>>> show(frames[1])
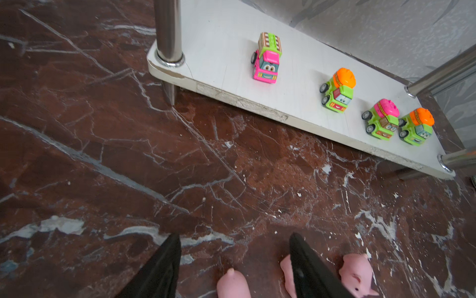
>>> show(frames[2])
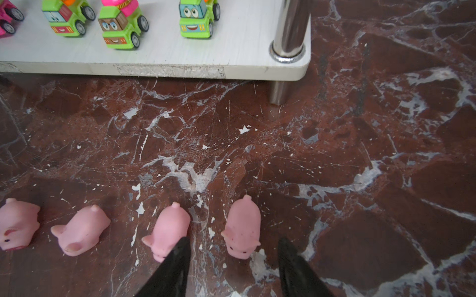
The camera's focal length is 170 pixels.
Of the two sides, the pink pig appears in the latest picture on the left.
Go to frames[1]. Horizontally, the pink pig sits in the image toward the right.
